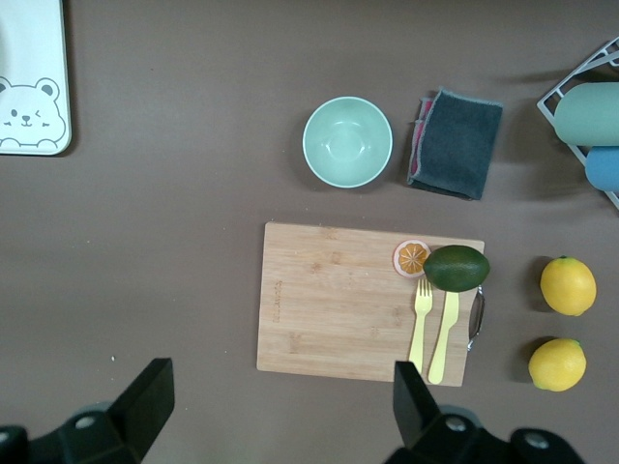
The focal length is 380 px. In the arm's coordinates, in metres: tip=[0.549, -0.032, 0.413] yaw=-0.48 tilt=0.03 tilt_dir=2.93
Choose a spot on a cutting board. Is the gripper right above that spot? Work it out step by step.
Cutting board: at (338, 314)
Where the gripper would land: (310, 240)
Gap right in the picture ~ 0.042 m
Gap up in the picture ~ -0.118 m
Picture right, in the arm's axes = (cos(yaw), sin(yaw)) = (cos(-0.48), sin(-0.48)) = (0.887, -0.462)
Picture up, in the arm's axes = (-sin(yaw), cos(yaw)) = (0.462, 0.887)
Move = gap right * picture right + gap up * picture up = 0.042 * (0.887, -0.462) + (-0.118) * (0.462, 0.887) = (-0.017, -0.124) m
Target = tip + move = (0.549, -0.032) + (-0.017, -0.124) = (0.532, -0.156) m
Length of the move = sqrt((-0.017)**2 + (-0.124)**2) = 0.125 m
Lined up (within 0.02 m)? 0.125 >= 0.02, so no
